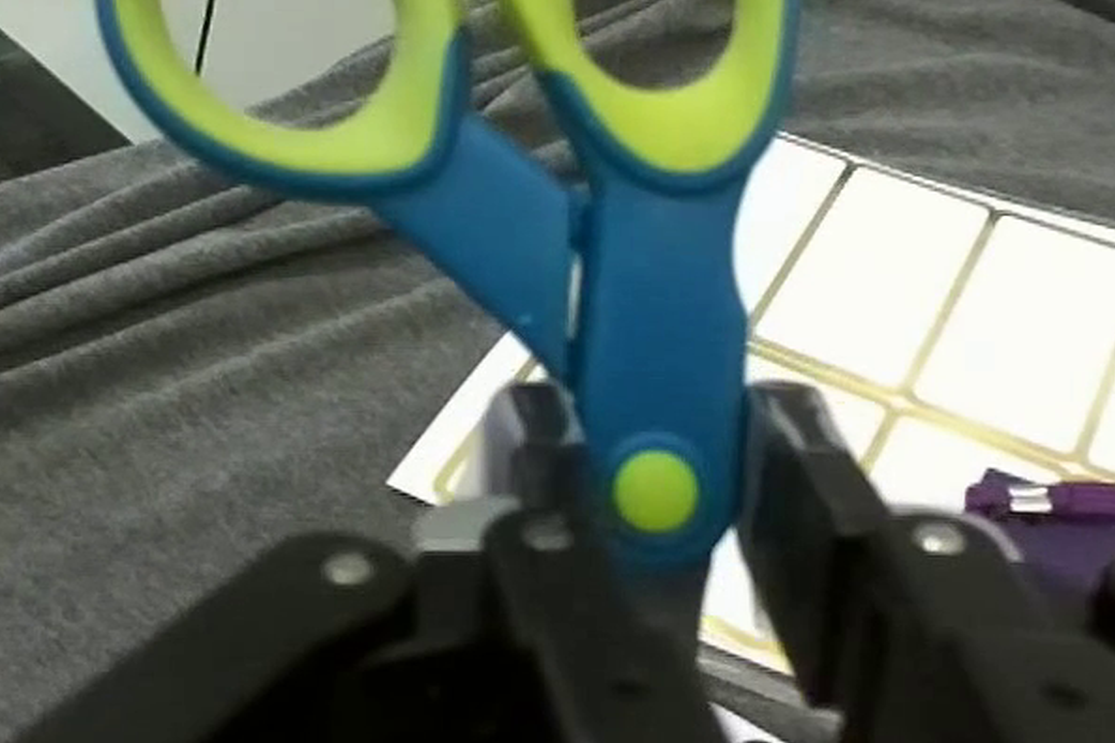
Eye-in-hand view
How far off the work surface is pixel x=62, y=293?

approx. 1.9 cm

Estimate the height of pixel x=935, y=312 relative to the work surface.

approx. 0.0 cm

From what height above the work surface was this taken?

approx. 31.2 cm

